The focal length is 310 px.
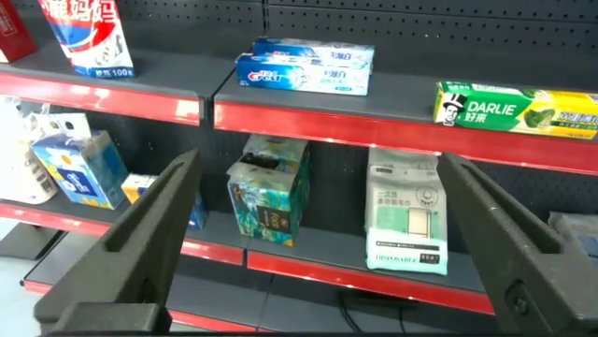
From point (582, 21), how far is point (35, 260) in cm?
177.3

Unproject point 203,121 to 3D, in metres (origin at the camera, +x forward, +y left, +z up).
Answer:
(0.457, 0.144, 0.079)

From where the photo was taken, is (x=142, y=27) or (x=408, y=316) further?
(x=408, y=316)

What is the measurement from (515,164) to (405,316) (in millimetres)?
705

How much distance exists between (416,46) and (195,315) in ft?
3.092

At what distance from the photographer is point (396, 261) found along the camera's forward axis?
670 millimetres

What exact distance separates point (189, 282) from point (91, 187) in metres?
0.452

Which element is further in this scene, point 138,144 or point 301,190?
point 138,144

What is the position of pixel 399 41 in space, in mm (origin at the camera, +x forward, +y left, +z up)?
(613, -200, 266)

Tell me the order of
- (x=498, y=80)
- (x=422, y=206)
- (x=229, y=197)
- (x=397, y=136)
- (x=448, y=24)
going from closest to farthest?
(x=397, y=136) → (x=498, y=80) → (x=448, y=24) → (x=422, y=206) → (x=229, y=197)

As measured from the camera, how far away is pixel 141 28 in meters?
0.652

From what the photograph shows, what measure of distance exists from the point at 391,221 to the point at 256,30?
1.675 feet

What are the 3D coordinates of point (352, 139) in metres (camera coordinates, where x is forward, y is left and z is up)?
(0.427, -0.074, 0.049)

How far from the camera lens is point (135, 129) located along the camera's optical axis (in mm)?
885

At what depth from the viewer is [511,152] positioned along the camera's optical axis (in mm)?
402

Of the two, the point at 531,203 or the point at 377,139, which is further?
the point at 531,203

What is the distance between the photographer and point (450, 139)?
406mm

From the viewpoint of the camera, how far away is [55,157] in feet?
2.278

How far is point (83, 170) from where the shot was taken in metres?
0.694

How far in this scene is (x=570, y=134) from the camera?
38.3cm

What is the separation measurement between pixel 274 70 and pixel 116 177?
0.540 m

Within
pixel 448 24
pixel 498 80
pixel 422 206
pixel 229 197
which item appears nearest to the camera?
pixel 498 80

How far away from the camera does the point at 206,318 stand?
939 mm
